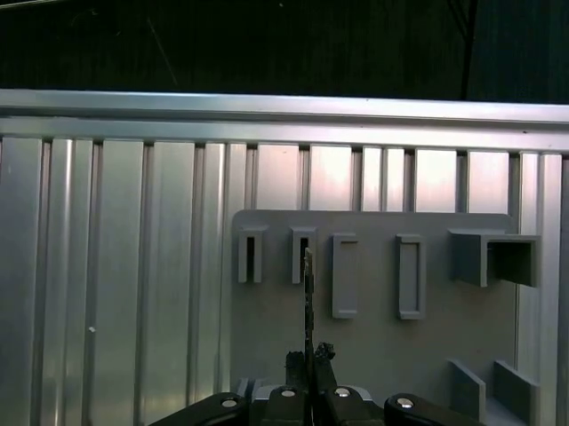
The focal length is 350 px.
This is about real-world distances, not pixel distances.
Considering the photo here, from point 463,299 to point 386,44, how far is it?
3.117 feet

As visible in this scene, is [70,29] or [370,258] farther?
[70,29]

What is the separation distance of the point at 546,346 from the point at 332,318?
0.16 metres

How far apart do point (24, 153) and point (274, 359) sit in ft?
0.80

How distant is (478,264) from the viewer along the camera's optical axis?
0.723ft

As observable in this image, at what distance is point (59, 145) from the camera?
0.872ft

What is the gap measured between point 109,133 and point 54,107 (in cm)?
4.5

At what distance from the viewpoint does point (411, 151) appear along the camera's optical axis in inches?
10.49

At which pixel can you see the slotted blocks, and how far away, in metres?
[252, 256], 0.241 metres

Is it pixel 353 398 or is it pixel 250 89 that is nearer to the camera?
pixel 353 398

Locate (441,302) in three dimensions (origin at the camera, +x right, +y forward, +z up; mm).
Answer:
(114, 254, -61)

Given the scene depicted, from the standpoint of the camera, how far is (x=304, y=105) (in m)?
0.26

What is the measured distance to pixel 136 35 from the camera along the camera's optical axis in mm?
1028

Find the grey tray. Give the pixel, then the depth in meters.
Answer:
(268, 328), 0.256 meters

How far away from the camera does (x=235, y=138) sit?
26.5 cm

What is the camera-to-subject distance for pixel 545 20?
3.345 ft

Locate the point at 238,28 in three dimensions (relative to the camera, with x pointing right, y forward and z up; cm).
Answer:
(-12.9, 101.7, 55.0)

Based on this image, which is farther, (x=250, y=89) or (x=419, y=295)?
(x=250, y=89)

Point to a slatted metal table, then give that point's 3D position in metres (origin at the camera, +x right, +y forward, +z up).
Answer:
(132, 266), at (-0.113, 0.263, -0.037)

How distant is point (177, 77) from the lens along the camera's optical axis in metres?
1.01
